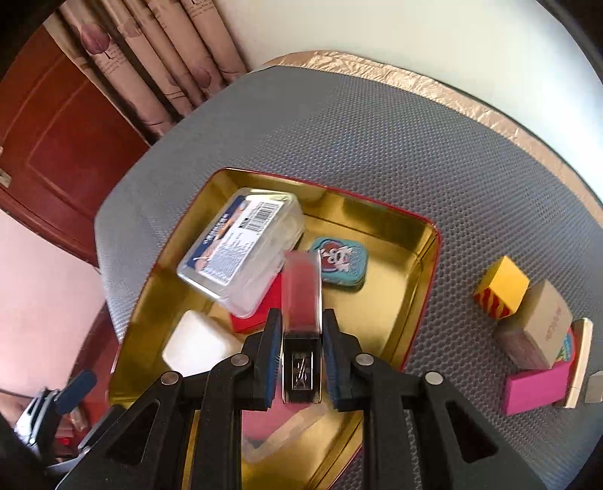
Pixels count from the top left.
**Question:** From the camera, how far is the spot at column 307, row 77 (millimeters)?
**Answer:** about 304 mm

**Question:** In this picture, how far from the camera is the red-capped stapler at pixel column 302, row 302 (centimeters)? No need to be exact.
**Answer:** about 12 cm

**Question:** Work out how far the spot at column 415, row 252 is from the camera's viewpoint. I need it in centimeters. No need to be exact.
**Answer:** about 15 cm

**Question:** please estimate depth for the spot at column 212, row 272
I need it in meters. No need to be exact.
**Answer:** about 0.14 m

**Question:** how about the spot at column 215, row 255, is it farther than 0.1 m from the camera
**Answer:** yep

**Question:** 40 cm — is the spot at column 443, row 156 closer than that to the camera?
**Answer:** yep

